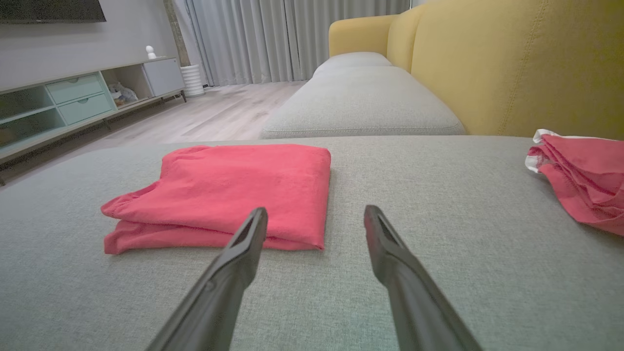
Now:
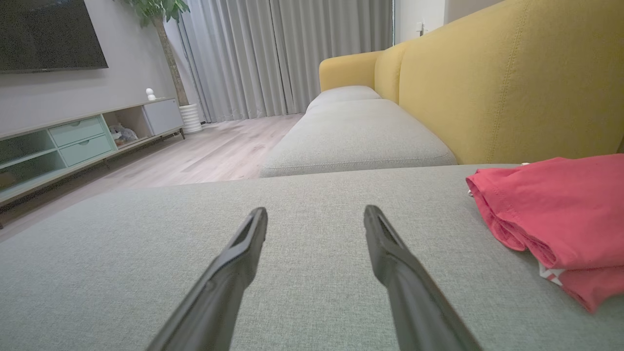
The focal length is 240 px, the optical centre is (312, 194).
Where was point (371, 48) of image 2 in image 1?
[386, 10]
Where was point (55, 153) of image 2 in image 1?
[54, 110]
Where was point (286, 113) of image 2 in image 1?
[292, 79]
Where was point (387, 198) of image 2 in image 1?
[390, 162]
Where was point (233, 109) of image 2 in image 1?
[237, 72]
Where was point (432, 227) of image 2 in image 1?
[434, 193]
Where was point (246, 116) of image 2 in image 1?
[250, 80]
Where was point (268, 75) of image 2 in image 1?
[274, 37]
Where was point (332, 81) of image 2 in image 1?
[342, 45]
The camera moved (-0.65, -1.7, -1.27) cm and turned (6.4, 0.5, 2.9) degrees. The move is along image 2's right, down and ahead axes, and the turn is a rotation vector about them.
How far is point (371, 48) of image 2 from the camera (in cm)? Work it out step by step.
Same point in image 1: (386, 10)
Lens distortion: small
With the camera's turn undone = (386, 10) rotated by (-6.4, -0.5, -2.9) degrees = (370, 47)
Parallax in x = 370 - 371 = -1 px, too small to triangulate
Depth ≈ 314.1 cm
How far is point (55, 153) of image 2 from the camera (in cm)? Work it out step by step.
Same point in image 1: (54, 110)
Lens distortion: too large to triangulate
Depth ≈ 160.4 cm
